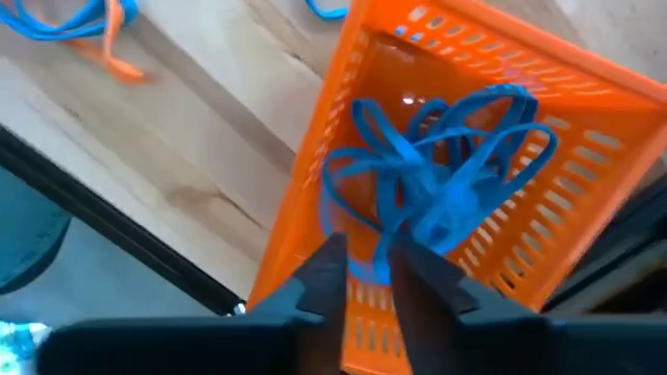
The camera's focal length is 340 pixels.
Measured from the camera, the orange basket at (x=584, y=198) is 129 mm away.
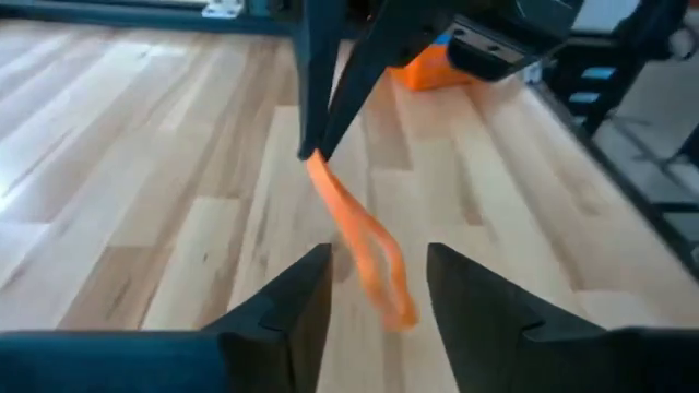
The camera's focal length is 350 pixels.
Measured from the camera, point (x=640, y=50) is 551 mm away.
